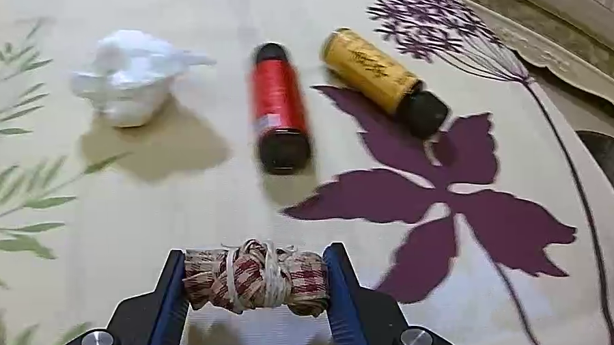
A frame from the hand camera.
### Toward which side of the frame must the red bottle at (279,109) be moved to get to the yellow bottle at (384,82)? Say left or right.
right

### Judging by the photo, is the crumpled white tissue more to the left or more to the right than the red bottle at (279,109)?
left

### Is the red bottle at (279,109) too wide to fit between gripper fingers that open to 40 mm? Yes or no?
No.

